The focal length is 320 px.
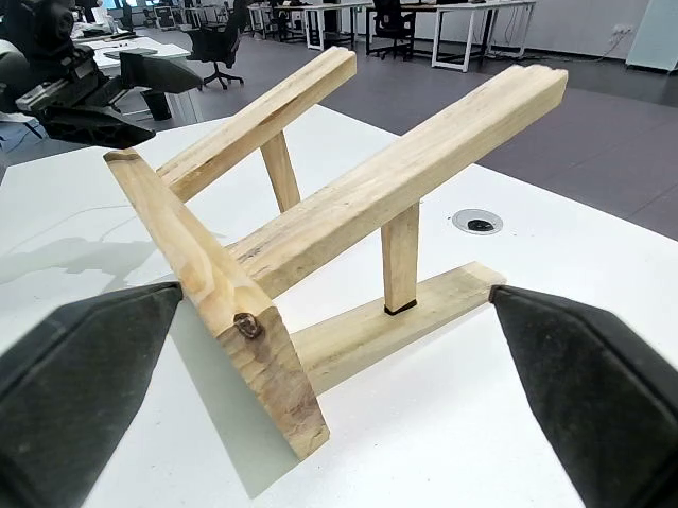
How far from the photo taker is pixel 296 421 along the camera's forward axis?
154 millimetres

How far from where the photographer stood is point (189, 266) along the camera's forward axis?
0.13 metres

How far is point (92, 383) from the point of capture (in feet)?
0.20

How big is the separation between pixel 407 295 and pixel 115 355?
0.20m

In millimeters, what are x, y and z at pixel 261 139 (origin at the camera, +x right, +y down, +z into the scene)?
(-66, -97, 280)

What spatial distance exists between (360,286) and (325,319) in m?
0.05

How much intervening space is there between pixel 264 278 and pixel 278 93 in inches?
8.83

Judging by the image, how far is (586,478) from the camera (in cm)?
6.1

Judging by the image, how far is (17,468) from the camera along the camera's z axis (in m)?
0.04

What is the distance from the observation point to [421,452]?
0.18m

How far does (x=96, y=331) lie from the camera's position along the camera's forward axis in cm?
6.4

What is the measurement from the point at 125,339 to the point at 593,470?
3.96 inches

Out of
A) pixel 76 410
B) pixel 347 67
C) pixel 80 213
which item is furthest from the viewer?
pixel 80 213

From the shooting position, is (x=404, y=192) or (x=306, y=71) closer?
(x=404, y=192)

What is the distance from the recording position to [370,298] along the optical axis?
0.926 ft

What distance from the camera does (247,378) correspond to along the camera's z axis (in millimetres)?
124

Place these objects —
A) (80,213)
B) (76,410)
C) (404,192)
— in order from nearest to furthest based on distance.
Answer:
(76,410)
(404,192)
(80,213)

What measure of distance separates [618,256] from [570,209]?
85mm

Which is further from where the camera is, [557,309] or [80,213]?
[80,213]

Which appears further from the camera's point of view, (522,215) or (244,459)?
(522,215)

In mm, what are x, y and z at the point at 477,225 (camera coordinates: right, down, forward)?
(153, -31, 357)

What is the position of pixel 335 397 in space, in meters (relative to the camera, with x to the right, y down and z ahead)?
(-0.002, 0.095, 0.208)
